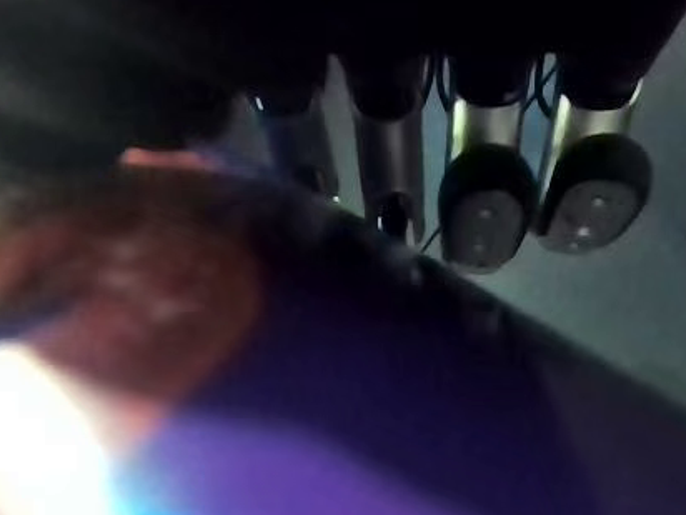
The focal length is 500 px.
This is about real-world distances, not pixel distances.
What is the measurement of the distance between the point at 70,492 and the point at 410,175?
3.24 inches

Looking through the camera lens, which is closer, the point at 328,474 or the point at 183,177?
the point at 328,474

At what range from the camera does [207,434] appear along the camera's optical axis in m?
0.07

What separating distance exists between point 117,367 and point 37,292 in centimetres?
2.1

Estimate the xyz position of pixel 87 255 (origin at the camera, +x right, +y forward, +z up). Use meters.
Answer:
(-0.042, 0.089, 0.000)

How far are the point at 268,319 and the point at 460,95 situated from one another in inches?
2.12

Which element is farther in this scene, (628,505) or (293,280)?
(293,280)

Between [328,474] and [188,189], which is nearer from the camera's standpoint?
[328,474]

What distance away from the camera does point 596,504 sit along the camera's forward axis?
64mm

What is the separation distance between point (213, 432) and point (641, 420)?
0.07 m

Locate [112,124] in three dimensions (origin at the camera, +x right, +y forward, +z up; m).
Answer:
(-0.029, 0.070, 0.017)

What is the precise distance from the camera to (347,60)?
0.282 ft

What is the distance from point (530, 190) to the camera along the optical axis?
99 mm

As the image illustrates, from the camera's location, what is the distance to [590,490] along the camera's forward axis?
0.07 meters

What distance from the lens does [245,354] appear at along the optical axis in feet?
0.25

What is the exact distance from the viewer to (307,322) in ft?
0.27

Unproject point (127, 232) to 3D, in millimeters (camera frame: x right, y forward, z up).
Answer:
(-37, 93, 4)

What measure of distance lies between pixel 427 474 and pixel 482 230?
0.05 meters

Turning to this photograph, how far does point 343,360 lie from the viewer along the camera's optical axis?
78 mm

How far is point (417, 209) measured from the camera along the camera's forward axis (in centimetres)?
12.0

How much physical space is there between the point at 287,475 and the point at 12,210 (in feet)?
0.21
